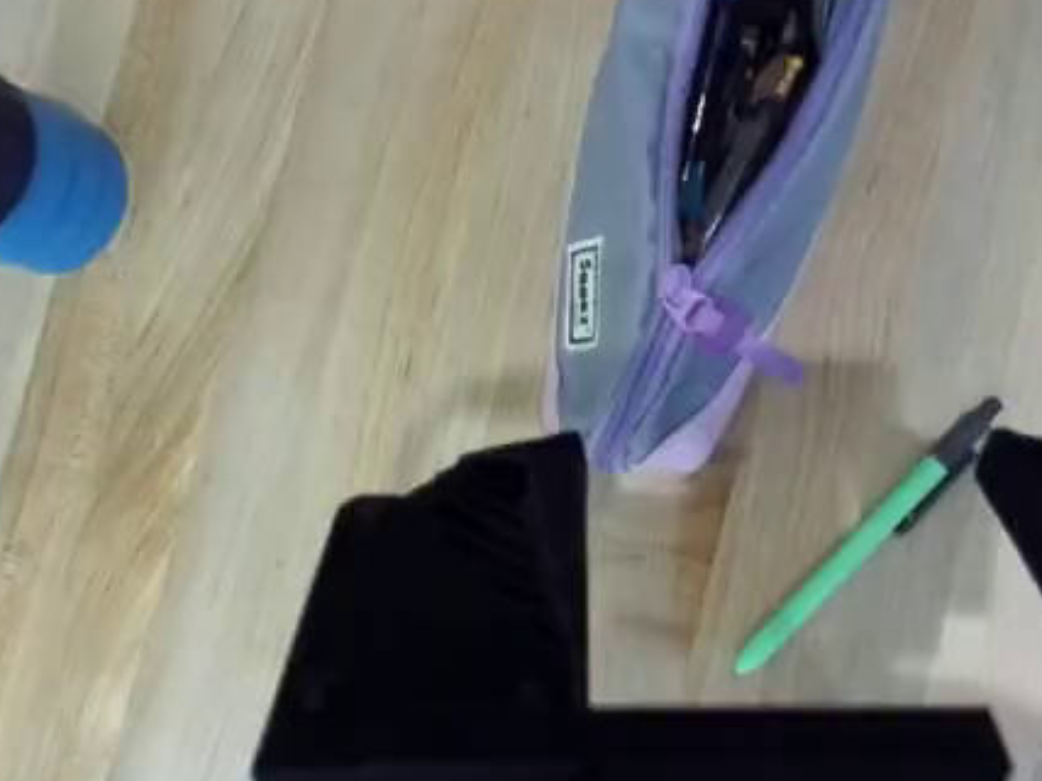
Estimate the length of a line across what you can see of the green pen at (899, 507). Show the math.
Actual size ~ 14.6 cm
Endpoints: (741, 671), (1001, 404)
Apparent size = sqrt((1001 - 741)**2 + (671 - 404)**2) = 373 px
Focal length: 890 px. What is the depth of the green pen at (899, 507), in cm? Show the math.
Distance from the camera = focal length * actual size / apparent size = 890 * 14.6 / 373 = 34.8 cm
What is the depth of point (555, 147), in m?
0.38
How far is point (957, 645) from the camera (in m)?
0.35
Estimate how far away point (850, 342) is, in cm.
36.1
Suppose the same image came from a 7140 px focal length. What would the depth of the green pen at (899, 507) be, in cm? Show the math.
Distance from the camera = focal length * actual size / apparent size = 7140 * 14.6 / 373 = 279.5 cm
